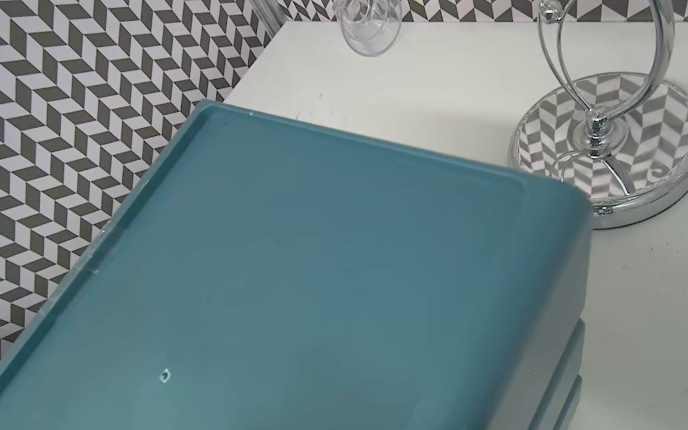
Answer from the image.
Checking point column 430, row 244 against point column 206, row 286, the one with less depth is point column 430, row 244.
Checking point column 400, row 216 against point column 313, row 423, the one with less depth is point column 313, row 423.
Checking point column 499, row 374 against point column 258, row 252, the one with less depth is point column 499, row 374.
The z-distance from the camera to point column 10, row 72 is 55 cm.
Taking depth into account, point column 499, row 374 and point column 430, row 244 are 4 cm apart.
